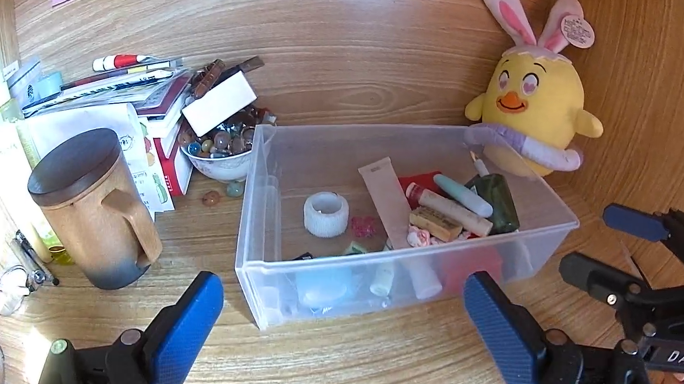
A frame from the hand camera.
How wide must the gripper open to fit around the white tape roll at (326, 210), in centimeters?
3.8 cm
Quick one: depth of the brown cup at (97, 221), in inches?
6.1 in
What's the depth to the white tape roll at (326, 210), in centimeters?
27.1 cm
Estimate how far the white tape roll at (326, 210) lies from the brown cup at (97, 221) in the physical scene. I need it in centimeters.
19.5 cm
